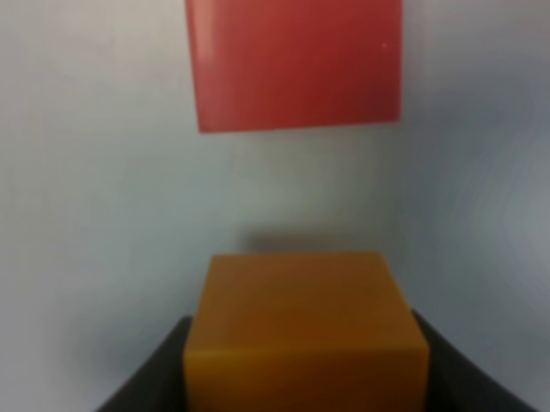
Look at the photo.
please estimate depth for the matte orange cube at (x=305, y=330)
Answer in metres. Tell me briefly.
The distance from the camera to the matte orange cube at (x=305, y=330) is 0.100 metres.

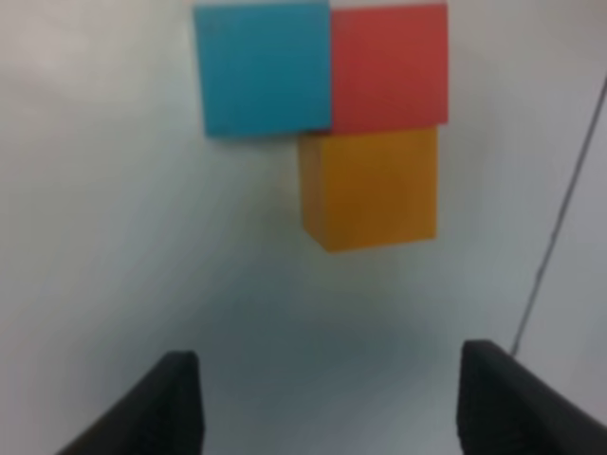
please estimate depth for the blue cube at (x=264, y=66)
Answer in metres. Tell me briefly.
The distance from the camera to the blue cube at (x=264, y=66) is 0.169 metres.

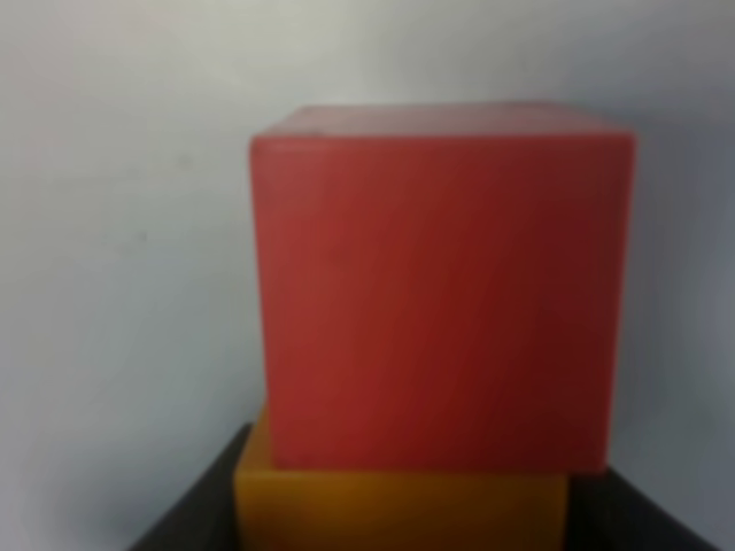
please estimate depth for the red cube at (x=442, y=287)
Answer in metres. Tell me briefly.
The distance from the camera to the red cube at (x=442, y=287) is 0.080 metres.

